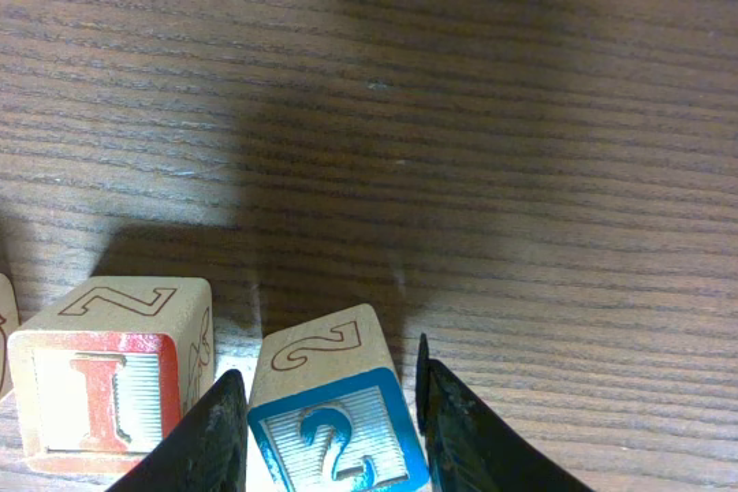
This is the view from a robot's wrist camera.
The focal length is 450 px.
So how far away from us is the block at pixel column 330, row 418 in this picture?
8.3 centimetres.
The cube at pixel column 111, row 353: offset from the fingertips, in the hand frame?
3.8 centimetres left, 2.0 centimetres up and 0.8 centimetres back.
